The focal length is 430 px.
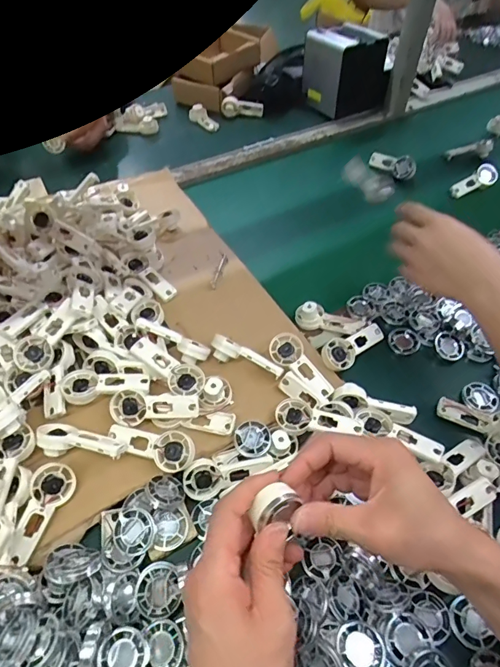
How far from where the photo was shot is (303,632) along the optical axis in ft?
1.163

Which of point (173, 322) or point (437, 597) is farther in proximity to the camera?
point (173, 322)

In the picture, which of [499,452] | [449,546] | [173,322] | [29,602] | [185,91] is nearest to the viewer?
[449,546]

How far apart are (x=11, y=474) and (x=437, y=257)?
0.487 meters

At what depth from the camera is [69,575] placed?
1.218 ft

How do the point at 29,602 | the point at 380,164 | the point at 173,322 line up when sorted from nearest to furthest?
1. the point at 29,602
2. the point at 173,322
3. the point at 380,164

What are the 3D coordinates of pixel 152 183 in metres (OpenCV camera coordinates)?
(-0.173, -0.264, 0.765)

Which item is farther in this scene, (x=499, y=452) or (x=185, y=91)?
(x=185, y=91)

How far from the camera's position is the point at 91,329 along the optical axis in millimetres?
509

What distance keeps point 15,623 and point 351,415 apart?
0.362 meters

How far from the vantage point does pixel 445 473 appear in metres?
0.447

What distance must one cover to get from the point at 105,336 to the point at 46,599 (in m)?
0.266

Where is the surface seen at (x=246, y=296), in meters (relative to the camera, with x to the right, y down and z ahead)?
(-0.005, -0.053, 0.613)

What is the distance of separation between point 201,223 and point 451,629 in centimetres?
61.1

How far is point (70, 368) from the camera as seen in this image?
522 millimetres

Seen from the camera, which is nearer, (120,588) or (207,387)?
(120,588)

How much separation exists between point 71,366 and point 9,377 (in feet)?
0.217

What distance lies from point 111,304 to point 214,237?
0.234 metres

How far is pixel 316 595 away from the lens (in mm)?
378

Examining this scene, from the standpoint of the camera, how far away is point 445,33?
105.3cm

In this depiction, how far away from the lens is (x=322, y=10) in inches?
84.30

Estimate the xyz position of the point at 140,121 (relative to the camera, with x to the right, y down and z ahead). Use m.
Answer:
(-0.236, -0.456, 0.931)

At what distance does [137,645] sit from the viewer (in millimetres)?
349
